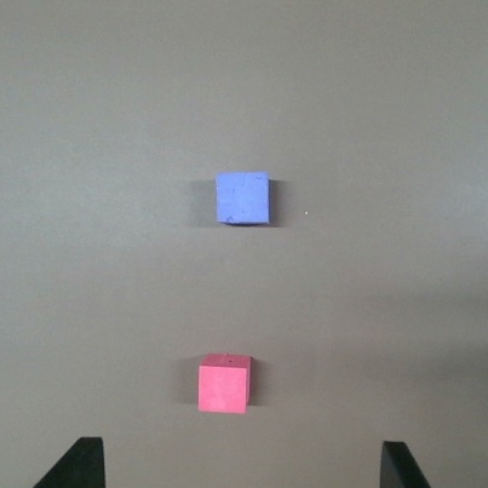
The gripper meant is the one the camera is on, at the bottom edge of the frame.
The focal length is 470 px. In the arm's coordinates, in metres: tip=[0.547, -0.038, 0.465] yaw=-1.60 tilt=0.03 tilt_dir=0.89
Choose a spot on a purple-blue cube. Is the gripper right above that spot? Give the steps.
Purple-blue cube: at (242, 191)
Where the gripper would land: (275, 313)
Error right in the picture ≈ -0.035 m
Error up in the picture ≈ 0.154 m
Picture right, in the arm's axes = (cos(yaw), sin(yaw)) = (cos(-1.60), sin(-1.60)) = (-0.029, -1.000)
Picture up, in the arm's axes = (-sin(yaw), cos(yaw)) = (1.000, -0.029)
Move = error right × picture right + error up × picture up = -0.035 × (-0.029, -1.000) + 0.154 × (1.000, -0.029) = (0.155, 0.031) m
Target = tip + move = (0.547, -0.038) + (0.155, 0.031) = (0.702, -0.007) m
Length of the move = √(0.155² + 0.031²) = 0.158 m
Lined up (within 0.02 m)? 0.158 ≥ 0.02, so no
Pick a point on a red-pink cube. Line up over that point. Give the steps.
Red-pink cube: at (224, 373)
Where the gripper would land: (275, 313)
Error right in the picture ≈ -0.063 m
Error up in the picture ≈ -0.068 m
Picture right, in the arm's axes = (cos(yaw), sin(yaw)) = (cos(-1.60), sin(-1.60)) = (-0.029, -1.000)
Picture up, in the arm's axes = (-sin(yaw), cos(yaw)) = (1.000, -0.029)
Move = error right × picture right + error up × picture up = -0.063 × (-0.029, -1.000) + (-0.068) × (1.000, -0.029) = (-0.066, 0.065) m
Target = tip + move = (0.547, -0.038) + (-0.066, 0.065) = (0.481, 0.027) m
Length of the move = √((-0.066)² + 0.065²) = 0.093 m
Lined up before the move (within 0.02 m)? 0.093 ≥ 0.02, so no
